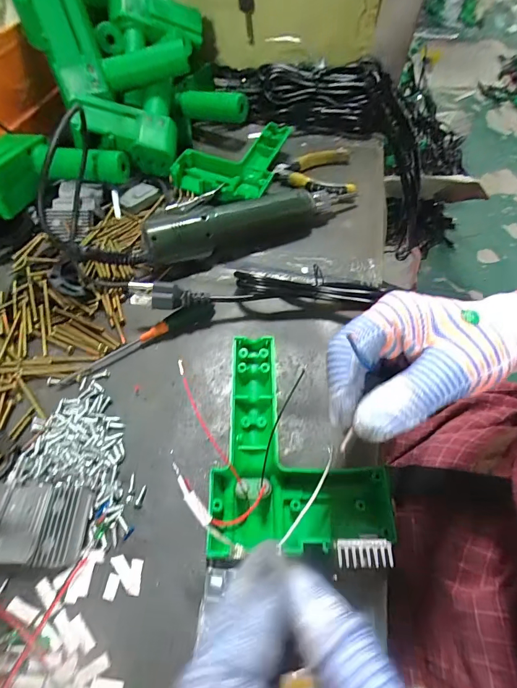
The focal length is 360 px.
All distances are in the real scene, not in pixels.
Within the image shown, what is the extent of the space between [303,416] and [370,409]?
120 mm

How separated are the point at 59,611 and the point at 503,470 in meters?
0.337

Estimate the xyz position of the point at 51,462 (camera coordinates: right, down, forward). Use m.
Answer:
(-0.153, 0.087, 0.265)

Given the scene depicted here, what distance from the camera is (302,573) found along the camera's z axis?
145 millimetres

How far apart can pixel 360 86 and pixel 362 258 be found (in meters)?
0.309

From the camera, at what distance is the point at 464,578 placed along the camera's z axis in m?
0.274

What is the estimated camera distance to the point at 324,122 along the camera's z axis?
0.532 meters

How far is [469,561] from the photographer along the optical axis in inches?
10.94

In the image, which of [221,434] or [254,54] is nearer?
[221,434]

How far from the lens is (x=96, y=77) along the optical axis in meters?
0.429

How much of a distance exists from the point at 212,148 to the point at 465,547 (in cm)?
55.4

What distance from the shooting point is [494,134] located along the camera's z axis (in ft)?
6.481

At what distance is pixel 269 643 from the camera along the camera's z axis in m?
0.119

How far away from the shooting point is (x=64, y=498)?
247mm

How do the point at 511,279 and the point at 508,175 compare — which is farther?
the point at 508,175

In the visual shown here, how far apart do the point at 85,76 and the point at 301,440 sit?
18.99 inches

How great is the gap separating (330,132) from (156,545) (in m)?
0.570

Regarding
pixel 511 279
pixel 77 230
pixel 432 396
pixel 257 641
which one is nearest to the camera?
pixel 257 641

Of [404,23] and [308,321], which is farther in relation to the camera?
[404,23]

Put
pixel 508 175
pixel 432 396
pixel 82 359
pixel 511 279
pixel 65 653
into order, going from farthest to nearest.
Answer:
1. pixel 508 175
2. pixel 511 279
3. pixel 82 359
4. pixel 65 653
5. pixel 432 396

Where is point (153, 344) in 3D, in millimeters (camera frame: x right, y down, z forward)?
(-96, 1, 329)

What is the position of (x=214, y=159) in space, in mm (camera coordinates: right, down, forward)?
(-54, -231, 450)

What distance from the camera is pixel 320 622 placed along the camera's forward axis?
0.424ft
